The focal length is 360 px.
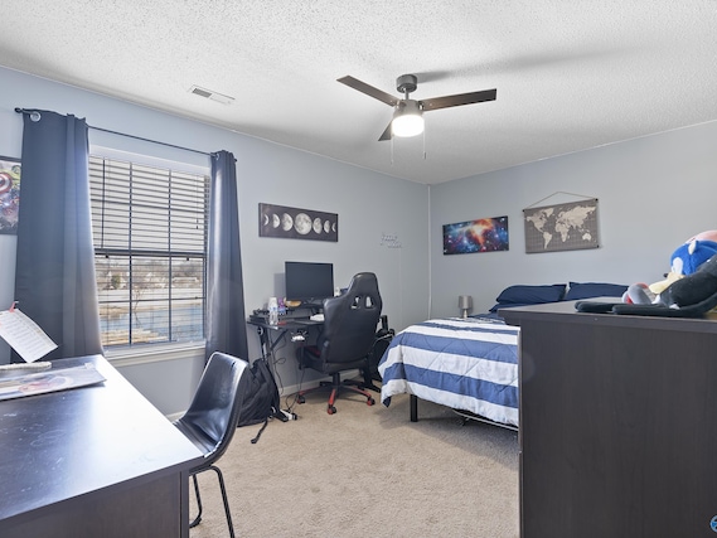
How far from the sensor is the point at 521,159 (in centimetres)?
423

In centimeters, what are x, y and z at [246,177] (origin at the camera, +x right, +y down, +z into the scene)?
(-106, -87, 348)

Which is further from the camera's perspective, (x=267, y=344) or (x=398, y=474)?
(x=267, y=344)

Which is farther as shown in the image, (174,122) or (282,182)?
(282,182)

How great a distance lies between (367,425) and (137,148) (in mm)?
2822

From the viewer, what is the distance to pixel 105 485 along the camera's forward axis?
0.72 meters

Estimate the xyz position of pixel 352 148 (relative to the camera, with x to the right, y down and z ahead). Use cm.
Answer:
(-6, -127, 380)

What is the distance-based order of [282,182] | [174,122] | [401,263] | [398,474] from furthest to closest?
1. [401,263]
2. [282,182]
3. [174,122]
4. [398,474]

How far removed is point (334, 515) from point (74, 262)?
7.51 feet

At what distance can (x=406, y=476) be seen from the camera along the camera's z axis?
210 centimetres

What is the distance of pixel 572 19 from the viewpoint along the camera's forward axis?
6.32ft

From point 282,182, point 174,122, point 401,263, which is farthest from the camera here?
point 401,263

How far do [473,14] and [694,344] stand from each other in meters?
2.02

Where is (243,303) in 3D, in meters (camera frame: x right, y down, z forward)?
(-1.03, 0.31, 3.29)

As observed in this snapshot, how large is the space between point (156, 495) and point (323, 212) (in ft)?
11.4

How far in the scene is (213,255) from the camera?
10.3ft

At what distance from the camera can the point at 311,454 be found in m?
2.40

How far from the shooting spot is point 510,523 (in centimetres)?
167

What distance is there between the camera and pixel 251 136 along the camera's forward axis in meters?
3.53

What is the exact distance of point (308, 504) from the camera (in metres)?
1.87

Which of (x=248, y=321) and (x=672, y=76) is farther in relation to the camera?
(x=248, y=321)

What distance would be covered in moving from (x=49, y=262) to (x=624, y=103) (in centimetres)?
436

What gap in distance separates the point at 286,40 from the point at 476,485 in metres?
2.74
